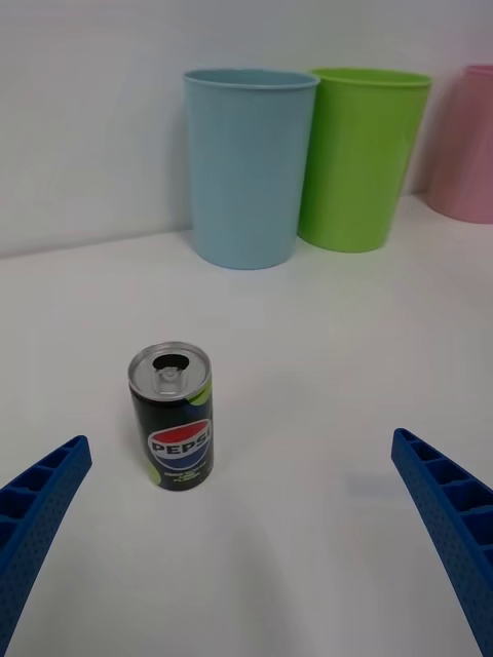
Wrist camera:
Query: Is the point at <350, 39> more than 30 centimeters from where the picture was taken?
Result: Yep.
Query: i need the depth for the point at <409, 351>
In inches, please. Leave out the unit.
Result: 16.6
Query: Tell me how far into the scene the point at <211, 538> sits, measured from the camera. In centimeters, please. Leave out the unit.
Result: 26.2
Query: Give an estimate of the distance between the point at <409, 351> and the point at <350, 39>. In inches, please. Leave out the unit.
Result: 18.5
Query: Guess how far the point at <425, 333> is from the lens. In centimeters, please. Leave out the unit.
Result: 44.8
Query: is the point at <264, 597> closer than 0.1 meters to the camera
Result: Nope.
